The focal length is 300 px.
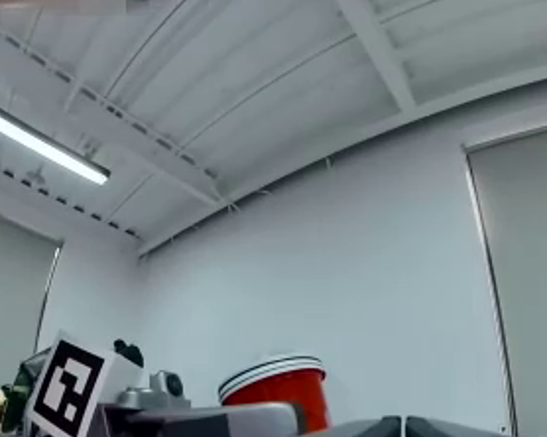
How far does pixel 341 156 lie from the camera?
224.8 centimetres

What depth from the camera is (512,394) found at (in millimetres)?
863

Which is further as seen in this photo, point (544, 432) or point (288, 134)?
point (288, 134)

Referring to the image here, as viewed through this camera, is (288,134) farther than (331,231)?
Yes

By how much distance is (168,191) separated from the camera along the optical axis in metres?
3.21

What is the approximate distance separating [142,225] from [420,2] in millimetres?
3595

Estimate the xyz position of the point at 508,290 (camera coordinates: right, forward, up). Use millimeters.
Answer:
(1120, 1097, -329)

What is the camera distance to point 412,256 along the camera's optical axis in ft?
4.68

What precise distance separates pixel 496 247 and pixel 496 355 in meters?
0.62

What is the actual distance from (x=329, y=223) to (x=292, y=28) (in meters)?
1.21

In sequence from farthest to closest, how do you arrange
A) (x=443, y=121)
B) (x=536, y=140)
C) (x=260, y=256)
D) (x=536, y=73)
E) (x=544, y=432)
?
(x=260, y=256) > (x=443, y=121) > (x=536, y=140) > (x=536, y=73) > (x=544, y=432)

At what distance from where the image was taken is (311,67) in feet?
6.08

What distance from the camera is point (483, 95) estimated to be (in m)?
1.45

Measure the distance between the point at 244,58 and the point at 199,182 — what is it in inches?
47.47

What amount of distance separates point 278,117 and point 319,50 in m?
0.60

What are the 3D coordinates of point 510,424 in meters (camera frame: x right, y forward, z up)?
(0.966, 0.804, -0.909)

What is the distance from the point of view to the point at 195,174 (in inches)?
110.35

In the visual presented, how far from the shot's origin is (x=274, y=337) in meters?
1.90

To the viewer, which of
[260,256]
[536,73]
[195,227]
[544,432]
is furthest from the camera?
[195,227]

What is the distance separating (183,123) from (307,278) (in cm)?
152.3

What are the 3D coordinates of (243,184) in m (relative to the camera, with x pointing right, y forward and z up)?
(-0.259, 2.680, 0.289)

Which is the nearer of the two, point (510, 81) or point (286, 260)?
point (510, 81)

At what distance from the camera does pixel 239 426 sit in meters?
0.13
